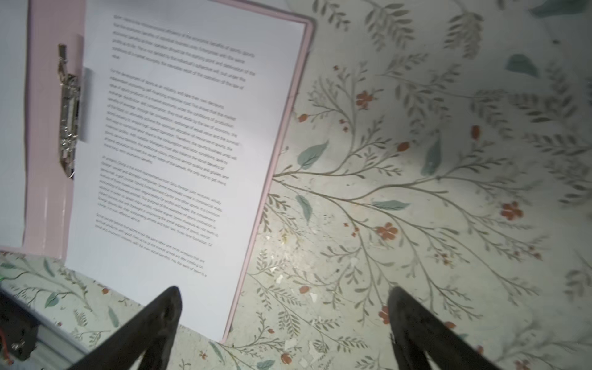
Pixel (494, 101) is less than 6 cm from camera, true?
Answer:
no
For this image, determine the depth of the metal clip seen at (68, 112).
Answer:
22 cm
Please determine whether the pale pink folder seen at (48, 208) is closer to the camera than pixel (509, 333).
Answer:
no
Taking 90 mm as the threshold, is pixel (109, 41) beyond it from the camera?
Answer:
yes
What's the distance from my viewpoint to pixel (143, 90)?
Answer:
20 cm
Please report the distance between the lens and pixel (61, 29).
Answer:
21 cm
